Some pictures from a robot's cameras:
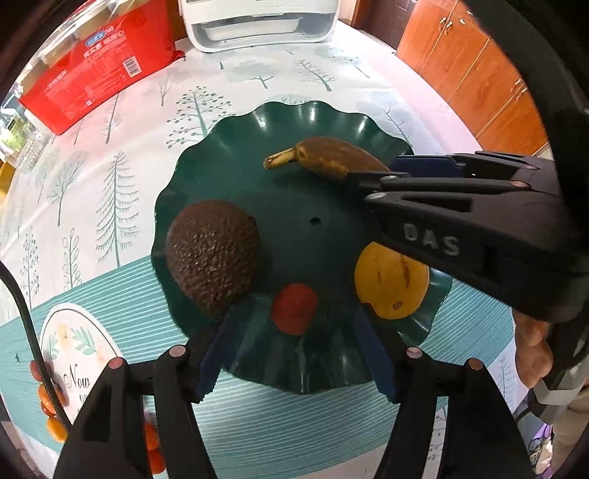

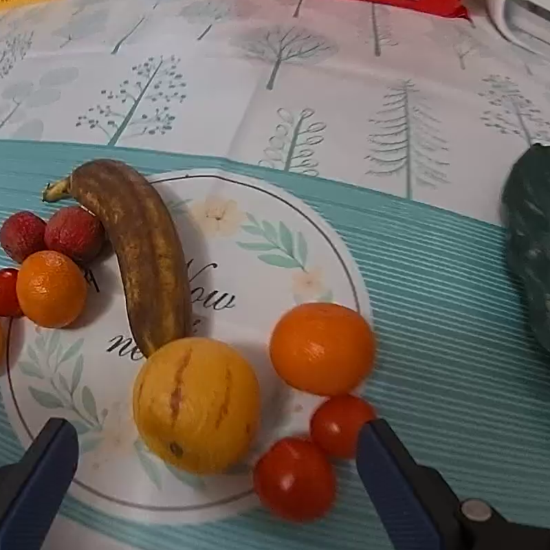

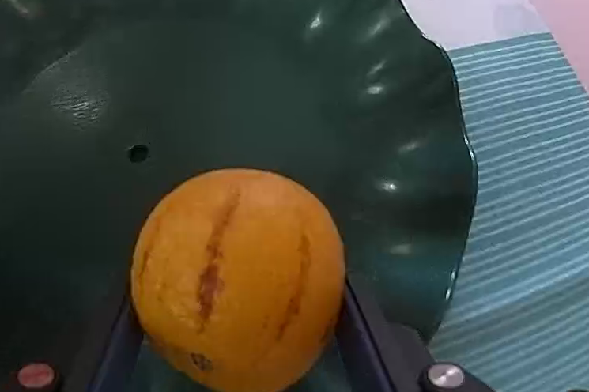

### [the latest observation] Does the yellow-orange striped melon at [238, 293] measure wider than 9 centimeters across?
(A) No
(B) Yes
A

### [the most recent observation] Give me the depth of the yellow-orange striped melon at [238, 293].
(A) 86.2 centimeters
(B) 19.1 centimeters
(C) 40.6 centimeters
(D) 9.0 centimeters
D

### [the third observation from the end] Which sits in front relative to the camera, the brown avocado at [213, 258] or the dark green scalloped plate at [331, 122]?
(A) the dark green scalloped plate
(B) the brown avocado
B

